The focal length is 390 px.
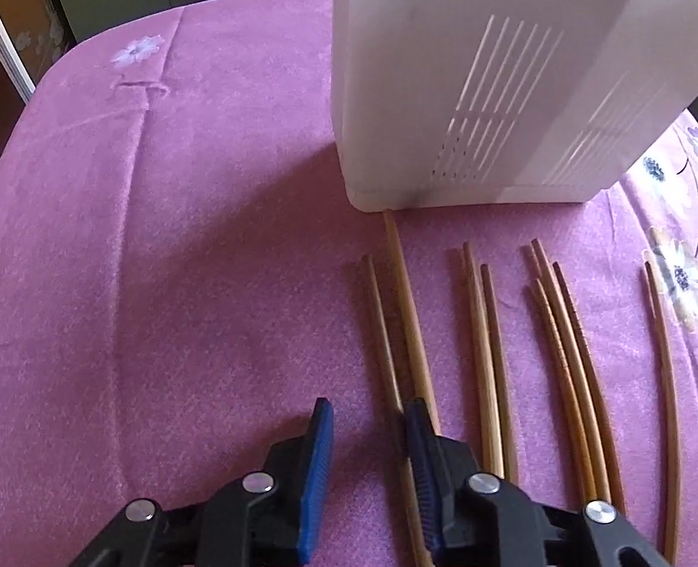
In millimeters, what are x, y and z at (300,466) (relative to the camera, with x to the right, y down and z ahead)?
(-12, 42, 82)

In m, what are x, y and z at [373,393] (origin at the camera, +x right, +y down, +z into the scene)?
(0.008, 0.038, 0.131)

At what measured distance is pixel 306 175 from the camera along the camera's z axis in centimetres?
16.8

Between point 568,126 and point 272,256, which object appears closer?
point 568,126

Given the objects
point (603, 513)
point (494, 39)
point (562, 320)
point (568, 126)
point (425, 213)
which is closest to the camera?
point (603, 513)

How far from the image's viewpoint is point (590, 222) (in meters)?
0.17

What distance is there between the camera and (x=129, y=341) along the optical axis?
0.438 feet

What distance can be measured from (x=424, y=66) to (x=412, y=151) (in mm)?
37

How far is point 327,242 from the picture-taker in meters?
0.15

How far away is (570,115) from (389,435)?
129 mm

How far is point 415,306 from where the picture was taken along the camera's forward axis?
0.472 feet

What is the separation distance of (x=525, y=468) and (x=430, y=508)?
73 mm

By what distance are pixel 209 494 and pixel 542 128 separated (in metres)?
0.17

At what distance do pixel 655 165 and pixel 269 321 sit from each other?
0.876 ft

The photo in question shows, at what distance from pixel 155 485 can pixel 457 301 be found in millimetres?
134

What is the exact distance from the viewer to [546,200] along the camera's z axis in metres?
0.17

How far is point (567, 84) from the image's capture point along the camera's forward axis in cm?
9.5

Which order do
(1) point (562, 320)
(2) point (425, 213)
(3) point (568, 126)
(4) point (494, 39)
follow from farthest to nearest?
(2) point (425, 213) → (1) point (562, 320) → (3) point (568, 126) → (4) point (494, 39)

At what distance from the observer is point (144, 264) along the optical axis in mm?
147

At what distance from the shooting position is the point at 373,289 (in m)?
0.15

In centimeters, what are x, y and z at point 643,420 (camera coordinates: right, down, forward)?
(13.3, 5.9, 12.9)

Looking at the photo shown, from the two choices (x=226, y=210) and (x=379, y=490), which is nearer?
(x=379, y=490)
